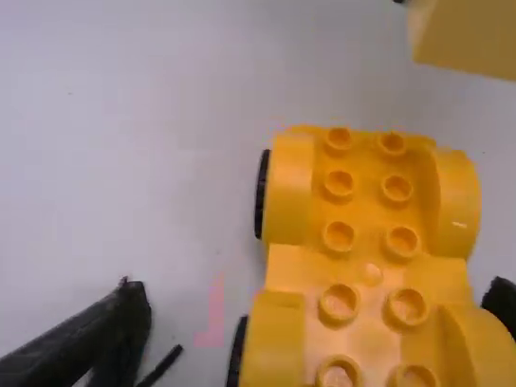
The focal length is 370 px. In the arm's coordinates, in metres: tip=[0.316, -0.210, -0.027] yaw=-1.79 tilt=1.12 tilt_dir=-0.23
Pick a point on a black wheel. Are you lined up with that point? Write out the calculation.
Black wheel: pixel (260, 186)
Where the gripper would land if it went straight down: (309, 303)
Error right in the picture ≈ -0.013 m
Error up in the picture ≈ 0.028 m
Picture right, in the arm's axes = (cos(yaw), sin(yaw)) = (cos(-1.79), sin(-1.79)) = (-0.217, -0.976)
Picture up, in the arm's axes = (-sin(yaw), cos(yaw)) = (0.976, -0.217)
Move = error right * picture right + error up * picture up = -0.013 * (-0.217, -0.976) + 0.028 * (0.976, -0.217) = (0.030, 0.007) m
New position = tip + move = (0.316, -0.210) + (0.030, 0.007) = (0.346, -0.203) m
Distance to move = sqrt(0.030^2 + 0.007^2) = 0.031 m
Lined up (within 0.02 m)? 0.031 >= 0.02, so no
